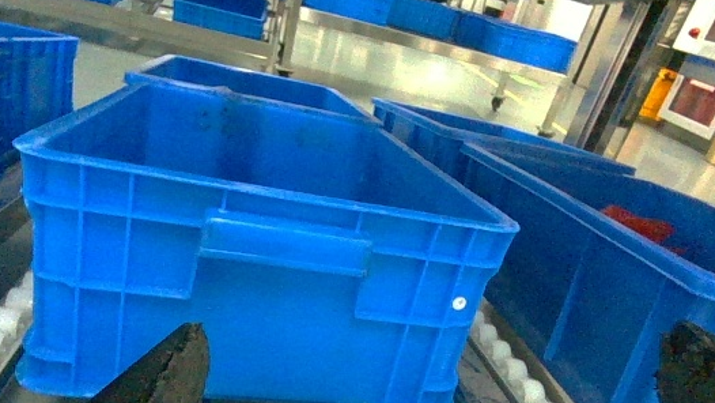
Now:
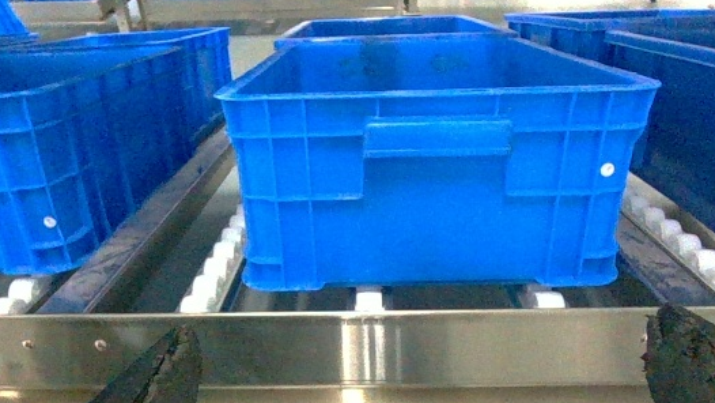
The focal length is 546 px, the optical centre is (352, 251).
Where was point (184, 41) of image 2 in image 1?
[14, 43]
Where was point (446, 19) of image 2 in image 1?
[316, 89]
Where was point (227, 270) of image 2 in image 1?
[1, 349]
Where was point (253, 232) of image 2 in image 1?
[40, 317]
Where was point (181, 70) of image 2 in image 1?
[1, 76]
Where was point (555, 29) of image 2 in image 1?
[417, 126]
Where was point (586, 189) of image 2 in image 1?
[436, 321]
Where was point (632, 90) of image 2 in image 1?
[495, 231]
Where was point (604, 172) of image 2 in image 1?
[456, 305]
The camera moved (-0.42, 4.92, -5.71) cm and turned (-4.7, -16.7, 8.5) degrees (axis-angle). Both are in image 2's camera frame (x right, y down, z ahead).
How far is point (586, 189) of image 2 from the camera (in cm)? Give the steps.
In image 1: (436, 321)
Lens distortion: small
Corrected for the turn = (436, 321) rotated by (4.7, 16.7, -8.5) degrees = (617, 253)
Disparity in y = 253 − 189 = 64 px
Pixels from centre = 253 − 251 = 2 px
Depth = (focal length × move down − pixels from centre × move ahead) ÷ disparity = (546 × 4.92 − 2 × (-5.71)) ÷ 64 = (2686.32 − (-11.42)) ÷ 64 = 2697.74 ÷ 64 = 42.2 cm
